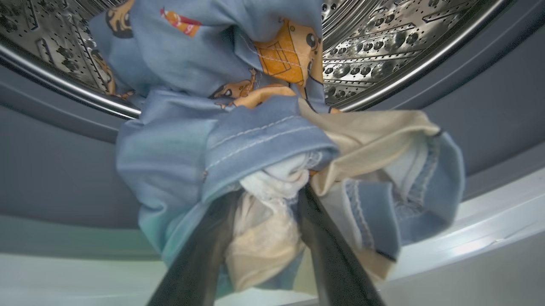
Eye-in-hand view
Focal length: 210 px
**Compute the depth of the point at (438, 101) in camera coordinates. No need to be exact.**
~12 cm

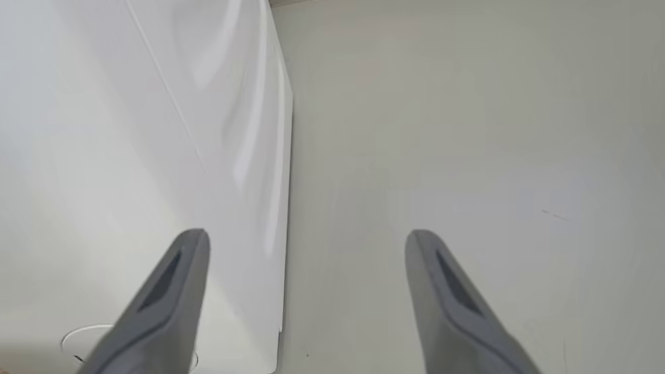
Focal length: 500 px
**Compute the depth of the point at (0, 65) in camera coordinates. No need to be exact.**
~18 cm

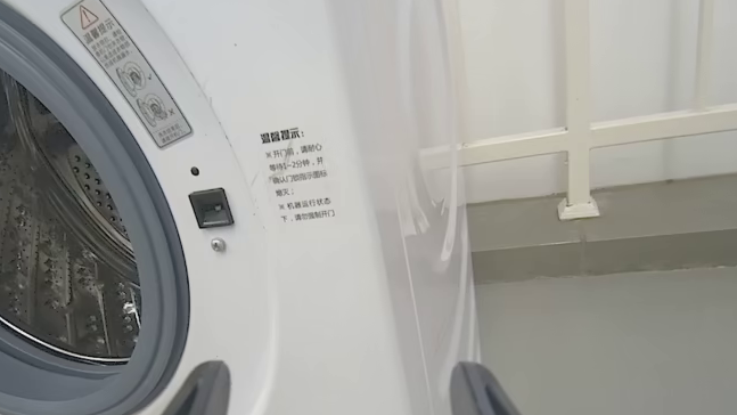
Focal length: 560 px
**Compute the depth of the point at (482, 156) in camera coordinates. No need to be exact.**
~100 cm

